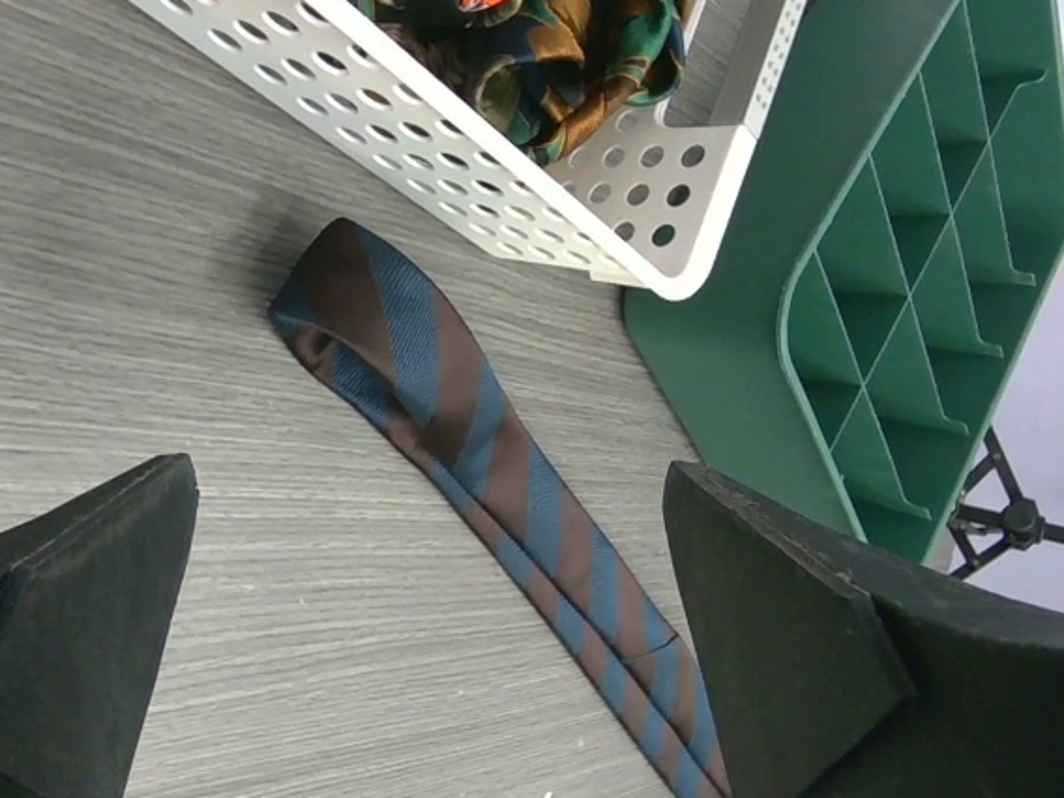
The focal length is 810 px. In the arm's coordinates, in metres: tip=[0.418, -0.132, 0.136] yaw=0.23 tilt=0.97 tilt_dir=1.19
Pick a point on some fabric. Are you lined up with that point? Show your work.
Fabric: at (371, 330)
Going straight down, the gripper lands at: (171, 393)
Gap right in the picture ≈ 0.042 m
Gap up in the picture ≈ 0.019 m
Picture right, in the arm's axes = (cos(yaw), sin(yaw)) = (cos(0.23), sin(0.23)) = (0.974, 0.228)
Picture up, in the arm's axes = (-sin(yaw), cos(yaw)) = (-0.228, 0.974)
Move = gap right × picture right + gap up × picture up = 0.042 × (0.974, 0.228) + 0.019 × (-0.228, 0.974) = (0.037, 0.028) m
New position = tip + move = (0.418, -0.132) + (0.037, 0.028) = (0.455, -0.104) m
Length of the move = √(0.037² + 0.028²) = 0.046 m
Lined up (within 0.02 m)? 0.046 ≥ 0.02, so no
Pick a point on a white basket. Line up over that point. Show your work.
White basket: at (591, 233)
Going straight down, the gripper lands at: (171, 393)
Gap right in the picture ≈ 0.086 m
Gap up in the picture ≈ 0.046 m
Picture right, in the arm's axes = (cos(yaw), sin(yaw)) = (cos(0.23), sin(0.23)) = (0.974, 0.228)
Picture up, in the arm's axes = (-sin(yaw), cos(yaw)) = (-0.228, 0.974)
Move = gap right × picture right + gap up × picture up = 0.086 × (0.974, 0.228) + 0.046 × (-0.228, 0.974) = (0.073, 0.064) m
New position = tip + move = (0.418, -0.132) + (0.073, 0.064) = (0.491, -0.068) m
Length of the move = √(0.073² + 0.064²) = 0.097 m
Lined up before the move (within 0.02 m)? 0.097 ≥ 0.02, so no
